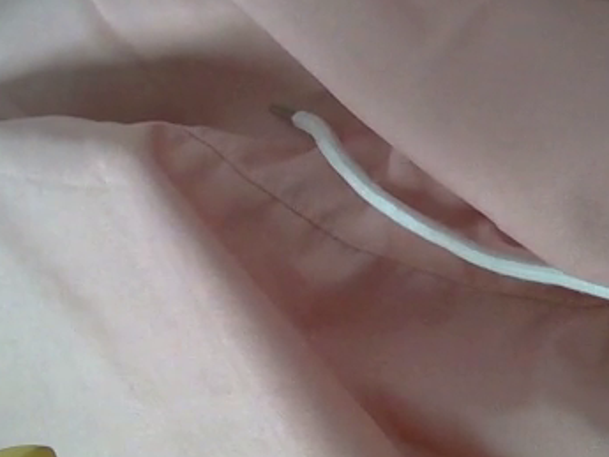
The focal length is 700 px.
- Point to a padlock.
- No padlock visible
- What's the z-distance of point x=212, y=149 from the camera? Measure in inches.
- 7.7 inches
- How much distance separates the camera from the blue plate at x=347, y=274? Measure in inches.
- Blue plate not visible
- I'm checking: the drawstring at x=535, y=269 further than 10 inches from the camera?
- No
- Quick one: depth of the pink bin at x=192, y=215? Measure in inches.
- Not in frame
